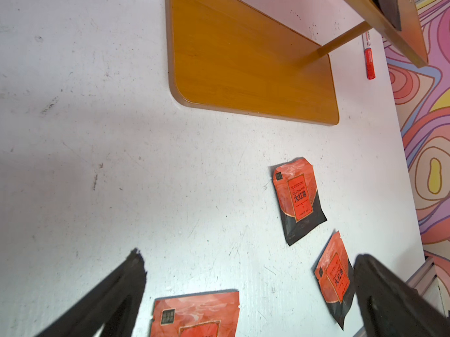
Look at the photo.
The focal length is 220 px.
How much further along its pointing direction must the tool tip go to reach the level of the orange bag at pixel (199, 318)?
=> 3.5 cm
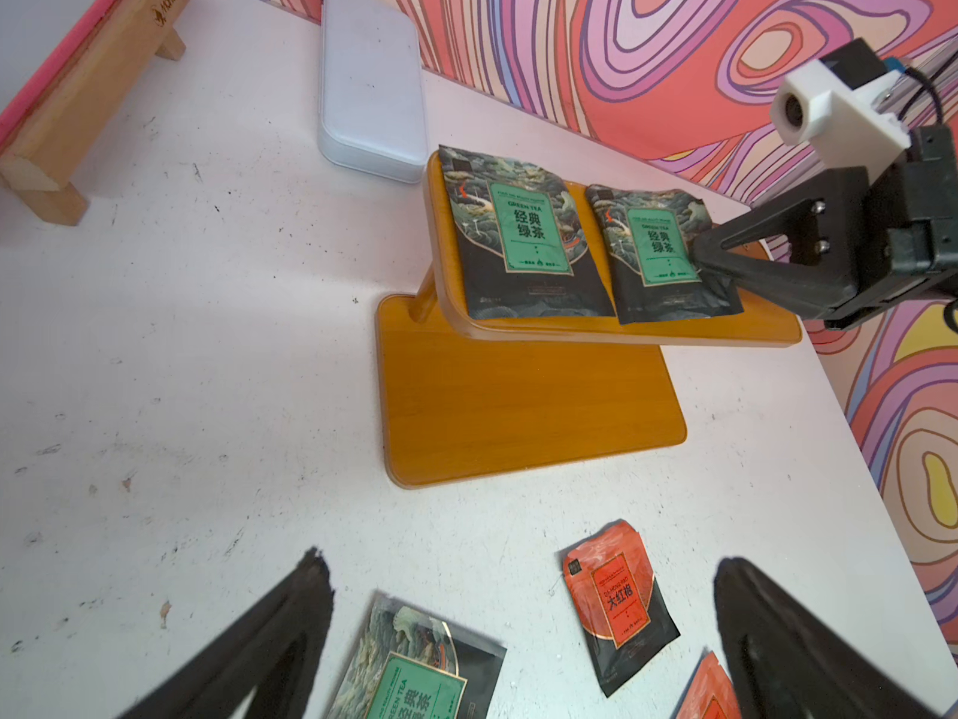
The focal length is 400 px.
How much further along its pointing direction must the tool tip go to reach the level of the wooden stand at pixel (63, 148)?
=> 16.0 cm
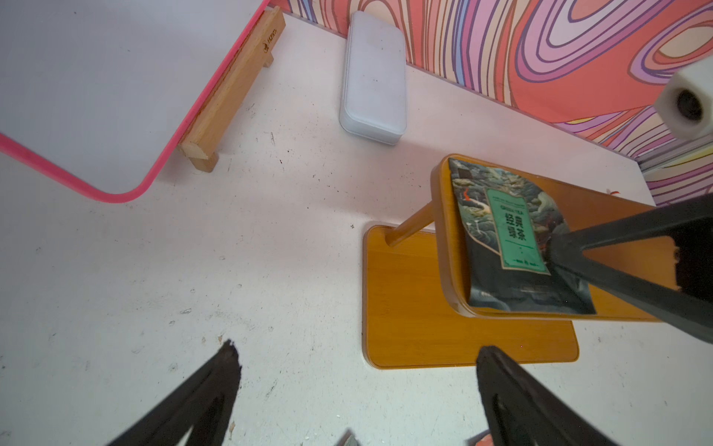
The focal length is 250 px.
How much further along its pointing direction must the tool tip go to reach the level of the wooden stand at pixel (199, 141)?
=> 14.1 cm
